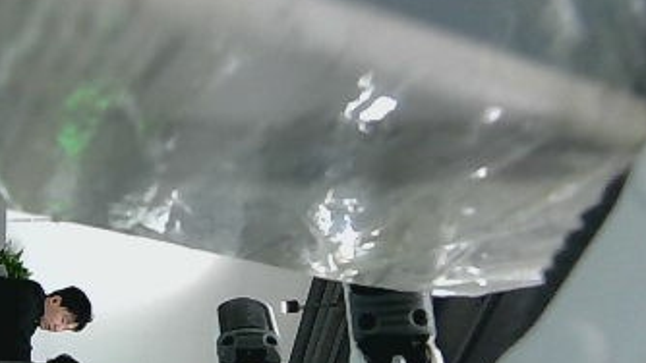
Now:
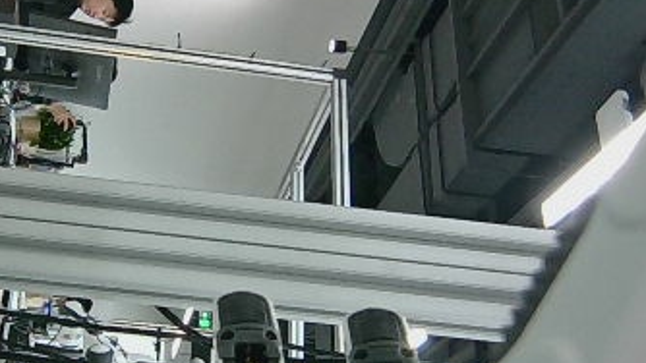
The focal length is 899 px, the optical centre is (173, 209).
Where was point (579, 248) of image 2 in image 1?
on the gripper
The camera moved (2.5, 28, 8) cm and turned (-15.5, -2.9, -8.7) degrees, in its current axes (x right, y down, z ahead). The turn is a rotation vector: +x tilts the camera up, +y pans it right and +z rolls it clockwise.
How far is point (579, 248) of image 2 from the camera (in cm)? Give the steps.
Match in image 1: it moves with the camera, so can't triangulate
Depth by eye ≈ 8.5 cm
